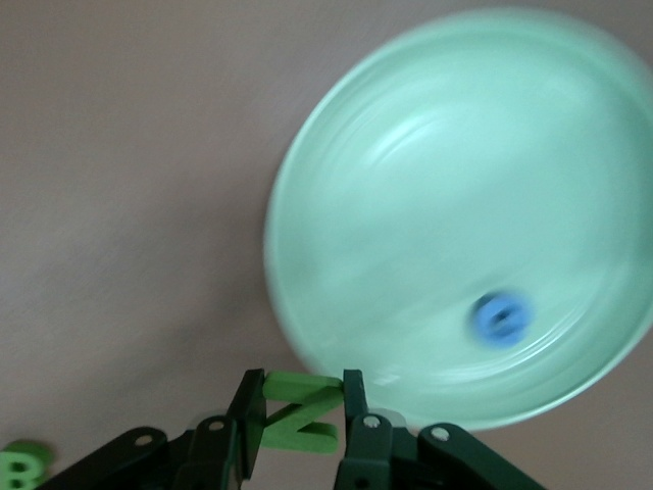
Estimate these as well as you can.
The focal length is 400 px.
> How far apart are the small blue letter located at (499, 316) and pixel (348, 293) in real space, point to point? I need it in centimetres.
Estimated: 8.4cm.
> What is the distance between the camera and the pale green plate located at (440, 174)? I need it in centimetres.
About 20.0cm.
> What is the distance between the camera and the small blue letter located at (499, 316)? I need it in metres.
The camera is 0.214m from the small blue letter located at (499, 316).
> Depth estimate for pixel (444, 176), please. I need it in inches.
7.9in.
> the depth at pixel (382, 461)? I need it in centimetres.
Roughly 9.3cm.
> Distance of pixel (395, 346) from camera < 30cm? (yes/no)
yes
